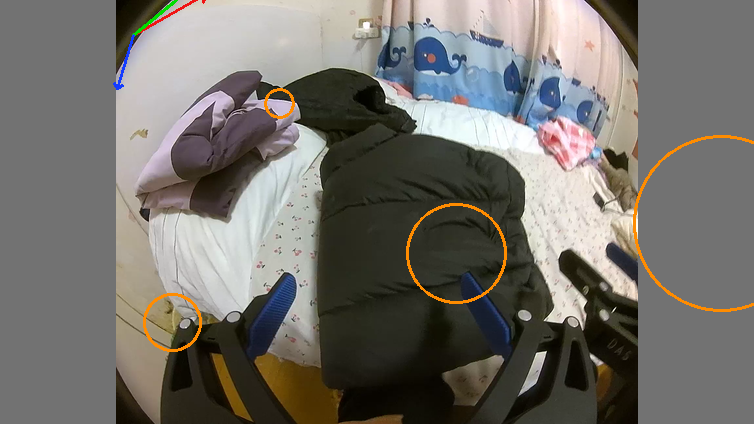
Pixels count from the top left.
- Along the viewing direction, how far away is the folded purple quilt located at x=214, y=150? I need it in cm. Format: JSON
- {"answer_cm": 19.8}
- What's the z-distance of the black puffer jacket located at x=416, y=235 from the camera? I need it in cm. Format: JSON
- {"answer_cm": 17.4}
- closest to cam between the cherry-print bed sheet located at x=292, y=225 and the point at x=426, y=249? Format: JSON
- {"answer": "point at x=426, y=249"}
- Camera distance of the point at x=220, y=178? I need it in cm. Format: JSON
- {"answer_cm": 24.1}
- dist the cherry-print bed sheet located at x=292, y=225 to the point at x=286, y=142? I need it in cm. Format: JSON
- {"answer_cm": 19.4}
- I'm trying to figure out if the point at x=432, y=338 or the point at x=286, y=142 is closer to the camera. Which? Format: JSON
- {"answer": "point at x=432, y=338"}
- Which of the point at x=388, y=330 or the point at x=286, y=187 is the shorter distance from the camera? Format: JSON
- {"answer": "point at x=388, y=330"}
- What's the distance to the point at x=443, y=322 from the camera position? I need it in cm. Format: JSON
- {"answer_cm": 12.1}
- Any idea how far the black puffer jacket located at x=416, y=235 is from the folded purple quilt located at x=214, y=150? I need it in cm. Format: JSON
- {"answer_cm": 28.4}
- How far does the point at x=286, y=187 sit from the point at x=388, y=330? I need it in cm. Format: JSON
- {"answer_cm": 37.4}
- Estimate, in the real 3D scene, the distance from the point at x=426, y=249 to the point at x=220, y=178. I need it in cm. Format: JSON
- {"answer_cm": 31.1}
